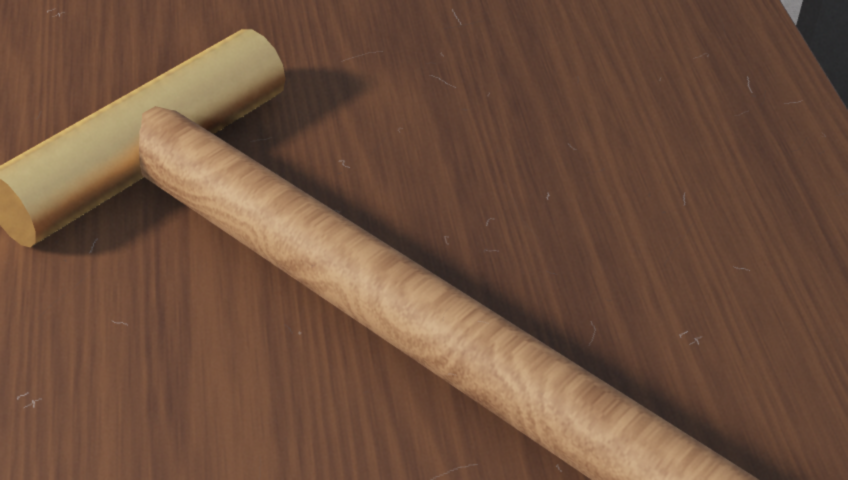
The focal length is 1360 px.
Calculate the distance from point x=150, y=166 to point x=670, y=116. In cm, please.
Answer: 19.0 cm
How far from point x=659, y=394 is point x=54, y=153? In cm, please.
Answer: 20.3 cm
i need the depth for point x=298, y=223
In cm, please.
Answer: 41.5 cm
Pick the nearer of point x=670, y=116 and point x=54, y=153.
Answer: Point x=54, y=153
